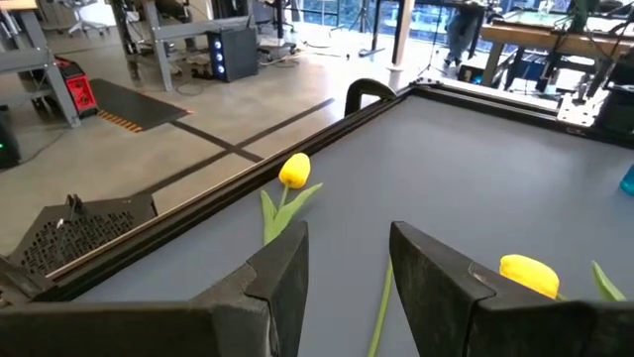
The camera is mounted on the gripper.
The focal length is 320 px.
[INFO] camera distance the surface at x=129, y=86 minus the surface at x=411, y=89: 7.8 feet.
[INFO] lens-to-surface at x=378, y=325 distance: 0.8 feet.
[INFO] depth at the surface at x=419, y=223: 1.2 feet.
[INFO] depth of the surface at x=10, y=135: 6.9 feet.
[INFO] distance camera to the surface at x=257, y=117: 8.4 feet.
